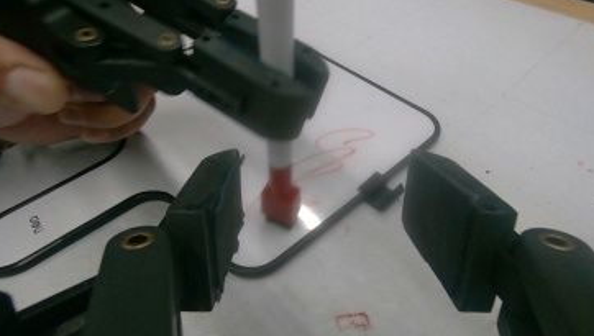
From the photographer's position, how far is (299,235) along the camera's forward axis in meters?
0.18

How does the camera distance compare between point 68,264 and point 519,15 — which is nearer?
point 68,264

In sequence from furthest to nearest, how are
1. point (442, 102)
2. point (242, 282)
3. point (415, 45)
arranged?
point (415, 45) > point (442, 102) > point (242, 282)

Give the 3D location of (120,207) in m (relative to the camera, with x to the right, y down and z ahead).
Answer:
(-0.094, 0.021, 0.190)

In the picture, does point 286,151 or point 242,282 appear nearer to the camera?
point 286,151

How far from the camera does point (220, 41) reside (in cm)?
10.9

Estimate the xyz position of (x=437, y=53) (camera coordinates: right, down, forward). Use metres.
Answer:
(0.114, -0.094, 0.290)

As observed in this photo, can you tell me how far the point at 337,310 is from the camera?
0.15 m

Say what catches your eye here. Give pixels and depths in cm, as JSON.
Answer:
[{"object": "red scribble", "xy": [342, 145], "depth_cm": 21.8}, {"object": "small whiteboard", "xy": [430, 127], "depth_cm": 22.8}]

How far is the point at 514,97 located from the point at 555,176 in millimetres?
73

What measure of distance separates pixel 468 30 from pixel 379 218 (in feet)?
0.74

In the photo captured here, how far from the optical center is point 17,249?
0.573ft

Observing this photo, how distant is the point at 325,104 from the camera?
0.804 ft

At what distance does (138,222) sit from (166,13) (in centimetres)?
10.7

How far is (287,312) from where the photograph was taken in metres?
0.15

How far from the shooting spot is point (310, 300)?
15.8 cm

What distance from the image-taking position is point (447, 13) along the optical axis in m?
0.34

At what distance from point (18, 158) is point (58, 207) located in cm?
6.0
